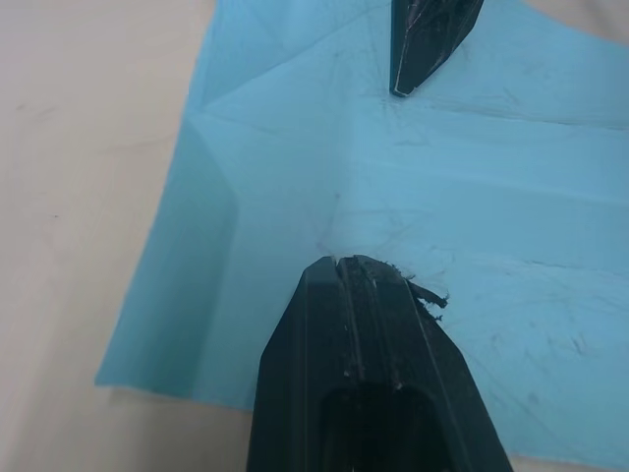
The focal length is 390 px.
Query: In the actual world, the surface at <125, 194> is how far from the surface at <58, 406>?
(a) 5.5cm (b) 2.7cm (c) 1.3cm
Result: a
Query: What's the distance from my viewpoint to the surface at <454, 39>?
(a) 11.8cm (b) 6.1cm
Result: a
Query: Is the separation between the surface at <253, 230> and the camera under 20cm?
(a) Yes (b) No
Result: a
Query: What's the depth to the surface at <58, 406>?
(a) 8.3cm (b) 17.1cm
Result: a
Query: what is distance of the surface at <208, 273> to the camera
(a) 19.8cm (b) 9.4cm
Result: b
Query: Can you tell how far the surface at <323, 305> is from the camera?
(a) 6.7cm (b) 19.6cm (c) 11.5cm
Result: a
